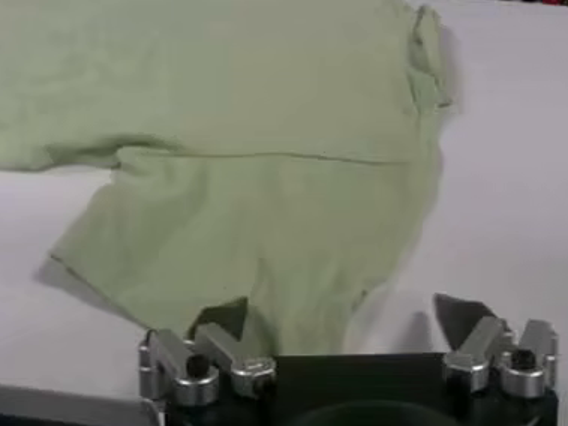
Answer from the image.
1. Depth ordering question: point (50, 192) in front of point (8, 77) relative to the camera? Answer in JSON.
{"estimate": true}
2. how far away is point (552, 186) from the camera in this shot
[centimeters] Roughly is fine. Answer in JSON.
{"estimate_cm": 35}
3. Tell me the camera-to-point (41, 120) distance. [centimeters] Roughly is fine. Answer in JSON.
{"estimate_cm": 40}
